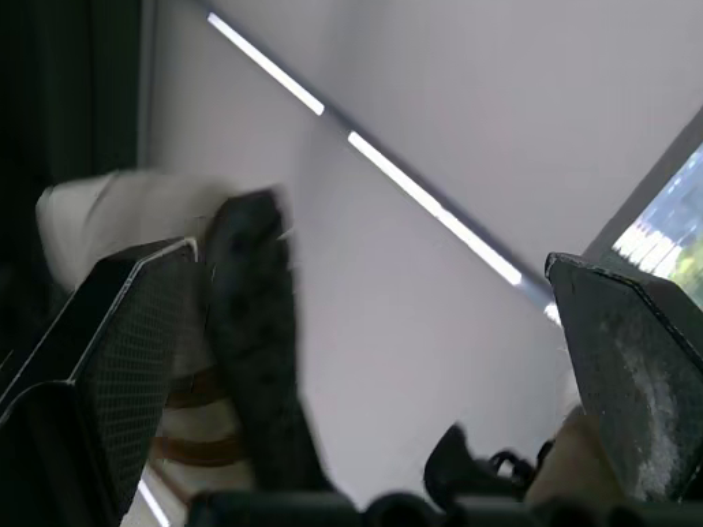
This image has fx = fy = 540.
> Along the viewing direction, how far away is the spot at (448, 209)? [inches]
Approx. 40.6 inches.
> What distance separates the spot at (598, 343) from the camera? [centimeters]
Approx. 8.8 centimeters.
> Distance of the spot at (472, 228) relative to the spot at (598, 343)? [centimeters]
Approx. 94.3 centimeters.
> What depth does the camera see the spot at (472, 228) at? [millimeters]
Approx. 1009 millimeters.
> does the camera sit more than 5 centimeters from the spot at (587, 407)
Yep.
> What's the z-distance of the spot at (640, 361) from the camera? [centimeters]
Approx. 7.6 centimeters.
